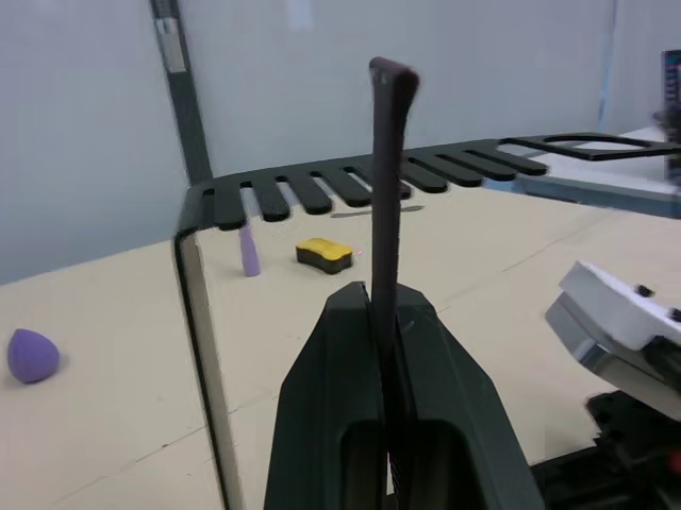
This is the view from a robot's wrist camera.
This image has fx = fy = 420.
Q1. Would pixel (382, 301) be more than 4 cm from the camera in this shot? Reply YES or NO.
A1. YES.

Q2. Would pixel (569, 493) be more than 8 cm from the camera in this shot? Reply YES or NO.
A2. YES.

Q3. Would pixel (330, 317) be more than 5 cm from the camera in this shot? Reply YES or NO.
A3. YES.

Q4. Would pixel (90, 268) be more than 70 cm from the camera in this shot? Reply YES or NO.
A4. NO.

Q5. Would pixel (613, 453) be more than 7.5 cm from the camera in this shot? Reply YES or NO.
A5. YES.

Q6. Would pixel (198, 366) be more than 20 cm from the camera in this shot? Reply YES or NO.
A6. NO.

